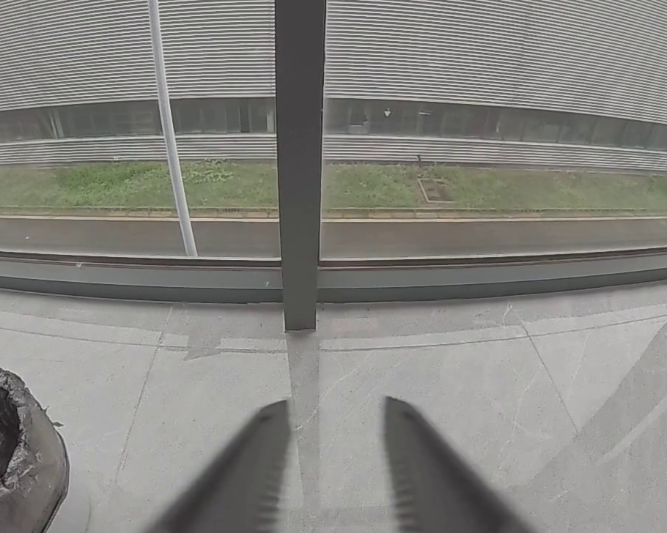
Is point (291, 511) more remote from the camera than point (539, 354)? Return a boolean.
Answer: false
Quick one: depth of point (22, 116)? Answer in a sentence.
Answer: Point (22, 116) appears at a camera distance of 59.8 cm.
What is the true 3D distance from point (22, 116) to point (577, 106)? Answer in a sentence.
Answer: A straight line from point (22, 116) to point (577, 106) would be 112.1 cm long.
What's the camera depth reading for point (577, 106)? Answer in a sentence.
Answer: Point (577, 106) sits 62.1 cm from the camera.
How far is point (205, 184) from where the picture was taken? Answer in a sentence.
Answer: The scene depth at point (205, 184) is 72.4 cm.
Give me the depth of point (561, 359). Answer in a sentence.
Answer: The z-distance from the camera to point (561, 359) is 70.7 cm.
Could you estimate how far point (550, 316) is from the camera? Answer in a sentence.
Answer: The range from the camera to point (550, 316) is 79.1 cm.
